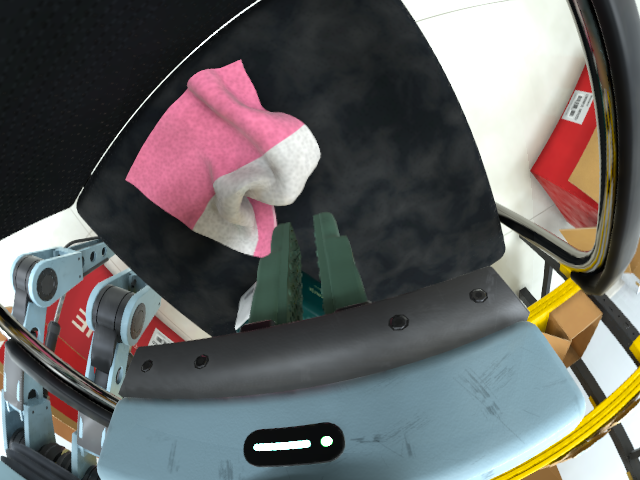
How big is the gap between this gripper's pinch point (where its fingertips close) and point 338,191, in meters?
0.14

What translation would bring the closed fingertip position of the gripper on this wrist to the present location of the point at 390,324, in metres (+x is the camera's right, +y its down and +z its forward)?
(0.023, 0.023, -0.095)

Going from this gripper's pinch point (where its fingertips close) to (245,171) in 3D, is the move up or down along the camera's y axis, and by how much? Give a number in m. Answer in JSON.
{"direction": "up", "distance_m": 0.057}

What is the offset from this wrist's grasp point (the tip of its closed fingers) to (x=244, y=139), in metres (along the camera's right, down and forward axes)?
(-0.061, -0.088, 0.078)

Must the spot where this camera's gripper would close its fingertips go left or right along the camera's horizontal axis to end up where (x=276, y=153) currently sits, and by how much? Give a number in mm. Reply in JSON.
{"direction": "left", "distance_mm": 28}

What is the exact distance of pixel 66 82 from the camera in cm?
10.1

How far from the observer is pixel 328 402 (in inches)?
1.77

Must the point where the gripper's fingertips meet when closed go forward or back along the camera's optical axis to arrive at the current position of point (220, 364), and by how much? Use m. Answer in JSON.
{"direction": "back", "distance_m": 0.093}

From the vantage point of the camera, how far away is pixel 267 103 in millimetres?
226

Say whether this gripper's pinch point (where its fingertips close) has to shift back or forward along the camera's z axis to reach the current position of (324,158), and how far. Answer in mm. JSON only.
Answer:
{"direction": "forward", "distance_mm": 105}

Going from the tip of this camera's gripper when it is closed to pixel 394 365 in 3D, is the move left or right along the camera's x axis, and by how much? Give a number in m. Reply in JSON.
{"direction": "right", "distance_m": 0.022}

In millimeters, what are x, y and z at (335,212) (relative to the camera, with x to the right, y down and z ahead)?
(16, -29, 288)

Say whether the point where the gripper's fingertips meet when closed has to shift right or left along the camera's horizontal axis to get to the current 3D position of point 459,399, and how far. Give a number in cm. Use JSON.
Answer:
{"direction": "right", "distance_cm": 3.2}

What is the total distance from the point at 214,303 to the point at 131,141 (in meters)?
0.23

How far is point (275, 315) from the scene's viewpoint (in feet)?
0.29

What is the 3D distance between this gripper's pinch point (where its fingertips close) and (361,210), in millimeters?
149

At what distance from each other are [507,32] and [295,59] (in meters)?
0.81

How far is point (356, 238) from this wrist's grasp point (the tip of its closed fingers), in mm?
161

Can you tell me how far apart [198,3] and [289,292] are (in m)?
0.21

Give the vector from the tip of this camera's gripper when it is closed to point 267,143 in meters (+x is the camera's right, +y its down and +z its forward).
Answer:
(-0.036, -0.076, 0.060)
